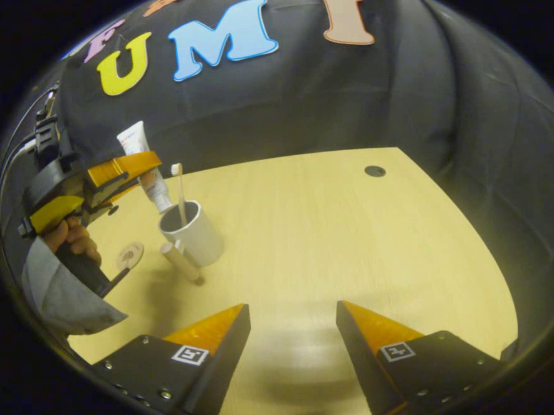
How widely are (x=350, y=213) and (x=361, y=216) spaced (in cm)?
2.4

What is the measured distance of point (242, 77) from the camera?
0.468 m

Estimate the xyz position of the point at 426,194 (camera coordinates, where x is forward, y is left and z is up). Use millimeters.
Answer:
(368, -339, 38)

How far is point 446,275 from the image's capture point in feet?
0.718

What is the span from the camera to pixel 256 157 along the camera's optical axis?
64.1 centimetres

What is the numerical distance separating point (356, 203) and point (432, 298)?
25.7 centimetres

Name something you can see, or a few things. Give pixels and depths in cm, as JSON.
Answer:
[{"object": "toothbrush", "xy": [179, 189], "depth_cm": 31.4}, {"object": "desk", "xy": [330, 233], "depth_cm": 34.2}, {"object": "cup", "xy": [192, 233], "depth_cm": 28.5}]

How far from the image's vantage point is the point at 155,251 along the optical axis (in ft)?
1.244

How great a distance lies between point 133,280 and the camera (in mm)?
317

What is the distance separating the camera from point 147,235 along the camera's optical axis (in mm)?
427

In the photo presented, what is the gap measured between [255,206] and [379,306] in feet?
1.088

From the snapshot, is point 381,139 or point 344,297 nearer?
point 344,297

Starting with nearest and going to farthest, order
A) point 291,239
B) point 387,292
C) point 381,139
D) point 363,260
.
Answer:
1. point 387,292
2. point 363,260
3. point 291,239
4. point 381,139

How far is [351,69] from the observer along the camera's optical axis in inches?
16.41

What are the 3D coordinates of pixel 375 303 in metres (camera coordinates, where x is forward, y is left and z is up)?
(0.223, -0.133, -0.151)

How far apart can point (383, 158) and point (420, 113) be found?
23.2cm

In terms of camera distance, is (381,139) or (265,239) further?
(381,139)

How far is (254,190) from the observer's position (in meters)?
0.494
